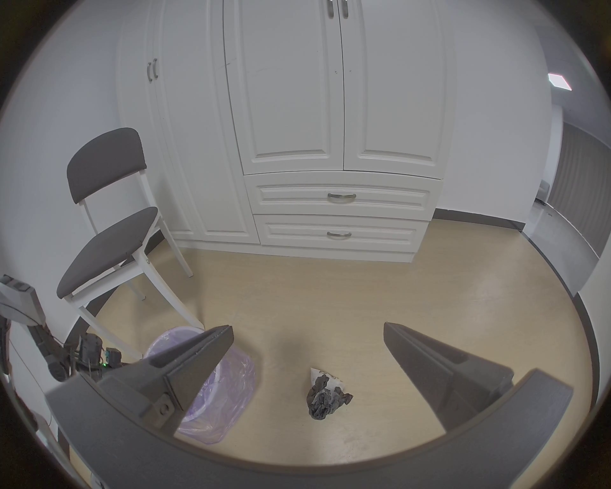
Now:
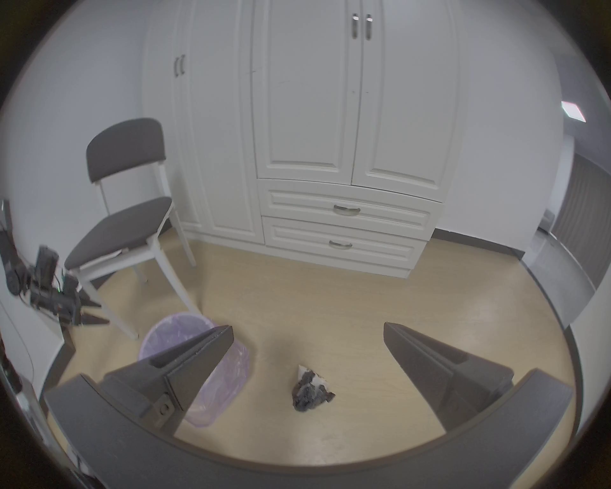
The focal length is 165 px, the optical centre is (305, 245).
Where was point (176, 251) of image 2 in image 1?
[170, 262]
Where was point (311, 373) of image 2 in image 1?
[325, 377]
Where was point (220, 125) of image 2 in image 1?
[198, 125]
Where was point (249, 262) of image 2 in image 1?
[246, 264]
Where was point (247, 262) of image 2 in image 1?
[244, 265]
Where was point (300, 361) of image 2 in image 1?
[311, 363]
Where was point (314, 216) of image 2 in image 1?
[308, 208]
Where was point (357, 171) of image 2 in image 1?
[348, 155]
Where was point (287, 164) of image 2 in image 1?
[273, 156]
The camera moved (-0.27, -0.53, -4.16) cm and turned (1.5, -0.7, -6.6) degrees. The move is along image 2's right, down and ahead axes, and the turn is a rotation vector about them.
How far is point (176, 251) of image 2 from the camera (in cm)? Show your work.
Same point in image 1: (170, 262)
Lens distortion: too large to triangulate
Estimated depth ~ 95.5 cm
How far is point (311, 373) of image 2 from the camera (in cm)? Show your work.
Same point in image 1: (325, 377)
Lens distortion: too large to triangulate
Estimated depth ~ 34.2 cm
